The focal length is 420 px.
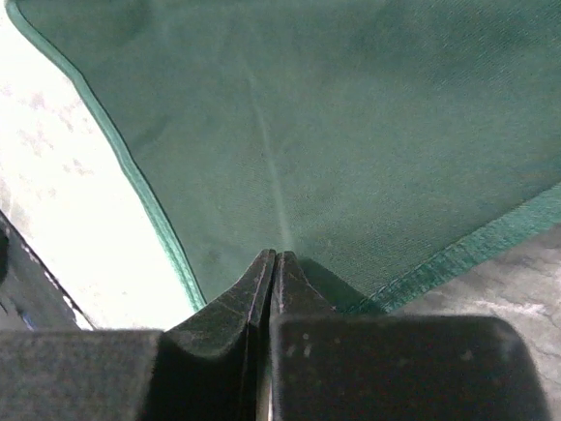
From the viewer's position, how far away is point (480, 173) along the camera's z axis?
121 millimetres

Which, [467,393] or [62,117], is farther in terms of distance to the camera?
[62,117]

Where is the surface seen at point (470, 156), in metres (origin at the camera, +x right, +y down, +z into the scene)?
(0.056, -0.016, 0.122)

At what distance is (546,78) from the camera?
108 mm

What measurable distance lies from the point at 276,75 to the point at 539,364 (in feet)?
0.432

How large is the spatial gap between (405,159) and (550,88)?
1.72 inches

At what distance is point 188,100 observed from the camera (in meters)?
0.188

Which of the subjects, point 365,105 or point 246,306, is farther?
point 365,105

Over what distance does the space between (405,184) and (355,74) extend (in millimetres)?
41

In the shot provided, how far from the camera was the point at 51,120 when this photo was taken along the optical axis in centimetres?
27.6

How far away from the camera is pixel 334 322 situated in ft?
0.112

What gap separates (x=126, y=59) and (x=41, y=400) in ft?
0.665

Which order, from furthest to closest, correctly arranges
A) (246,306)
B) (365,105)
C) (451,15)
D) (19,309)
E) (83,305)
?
(19,309) > (83,305) > (365,105) > (451,15) > (246,306)

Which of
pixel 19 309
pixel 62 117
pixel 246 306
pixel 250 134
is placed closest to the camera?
pixel 246 306

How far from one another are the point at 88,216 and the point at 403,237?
21.0cm

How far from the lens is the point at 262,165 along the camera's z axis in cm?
17.0

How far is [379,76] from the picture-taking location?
0.442 feet

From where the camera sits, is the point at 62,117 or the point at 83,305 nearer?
the point at 62,117

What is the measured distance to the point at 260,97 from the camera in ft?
0.542

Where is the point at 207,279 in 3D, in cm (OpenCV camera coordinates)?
(-3.3, 3.1, 19.1)

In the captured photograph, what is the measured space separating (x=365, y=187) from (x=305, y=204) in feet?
0.085

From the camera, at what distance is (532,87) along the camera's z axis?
0.362 ft

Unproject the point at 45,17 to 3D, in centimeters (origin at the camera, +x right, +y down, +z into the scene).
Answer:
(-12.7, -10.5, 22.9)
